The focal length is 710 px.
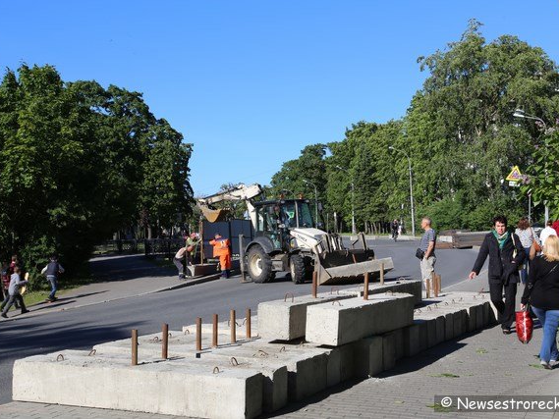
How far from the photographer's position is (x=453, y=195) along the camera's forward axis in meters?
57.3

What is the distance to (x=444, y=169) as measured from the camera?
52580mm

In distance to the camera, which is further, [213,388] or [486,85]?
[486,85]

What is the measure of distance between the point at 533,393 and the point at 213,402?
3372 mm

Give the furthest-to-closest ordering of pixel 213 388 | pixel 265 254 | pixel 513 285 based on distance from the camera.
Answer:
1. pixel 265 254
2. pixel 513 285
3. pixel 213 388

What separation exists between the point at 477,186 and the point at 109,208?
3024 cm

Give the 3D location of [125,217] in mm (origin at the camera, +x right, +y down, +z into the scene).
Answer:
(-7204, 368, 32983)

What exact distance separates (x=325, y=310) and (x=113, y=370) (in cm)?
227

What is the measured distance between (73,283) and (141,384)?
2345cm

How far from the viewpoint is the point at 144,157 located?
61481mm

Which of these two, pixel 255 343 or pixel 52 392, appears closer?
pixel 52 392

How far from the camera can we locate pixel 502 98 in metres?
52.1

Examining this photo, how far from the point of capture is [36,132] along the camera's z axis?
26.2 m

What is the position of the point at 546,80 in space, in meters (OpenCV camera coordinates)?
(19.53, -9.40, 51.41)

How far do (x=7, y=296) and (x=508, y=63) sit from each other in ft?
138

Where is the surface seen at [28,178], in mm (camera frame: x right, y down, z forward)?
(-8954, -1123, 25260)

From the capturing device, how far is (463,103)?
52.5 m

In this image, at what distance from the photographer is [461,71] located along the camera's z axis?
52.9 meters

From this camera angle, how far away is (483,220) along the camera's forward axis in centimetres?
5209

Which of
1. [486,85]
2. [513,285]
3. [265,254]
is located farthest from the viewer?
[486,85]

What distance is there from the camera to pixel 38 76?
30081 millimetres

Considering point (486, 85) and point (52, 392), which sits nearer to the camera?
point (52, 392)

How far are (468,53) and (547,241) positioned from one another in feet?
152
